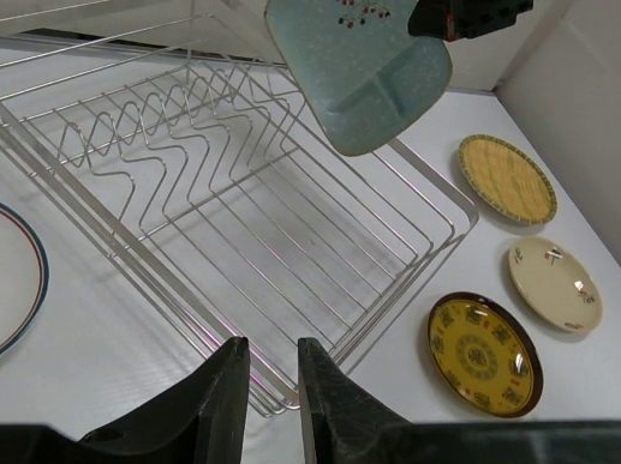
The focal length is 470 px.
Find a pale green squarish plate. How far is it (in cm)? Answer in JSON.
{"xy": [366, 77], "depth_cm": 45.5}
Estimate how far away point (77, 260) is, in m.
0.42
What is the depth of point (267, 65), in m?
0.68
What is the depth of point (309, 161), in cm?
59.7
